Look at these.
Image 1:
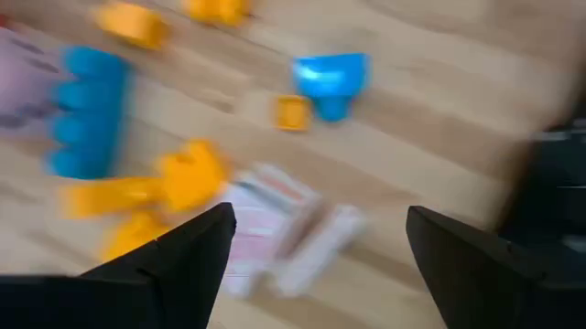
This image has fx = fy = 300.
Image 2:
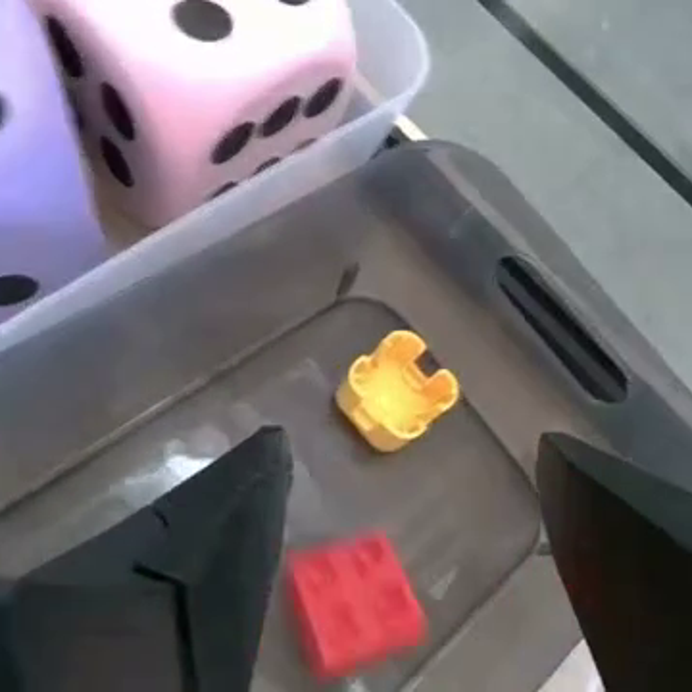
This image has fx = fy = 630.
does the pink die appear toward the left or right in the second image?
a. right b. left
b
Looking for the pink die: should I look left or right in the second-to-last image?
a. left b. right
a
